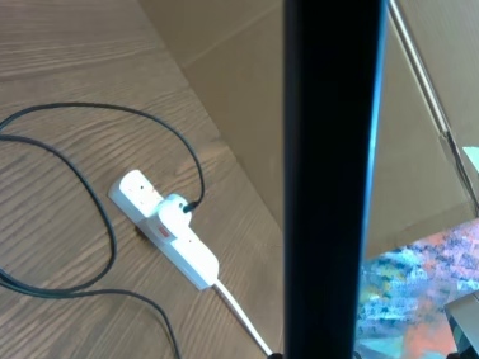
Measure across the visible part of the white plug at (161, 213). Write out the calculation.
Real span ≈ 20.2 cm
Edges: (125, 176), (218, 271)
Span in pixels = √((218 − 125)² + (271 − 176)²) = 133 px
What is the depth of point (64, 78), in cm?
55.9
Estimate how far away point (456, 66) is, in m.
0.818
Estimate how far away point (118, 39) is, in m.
0.715
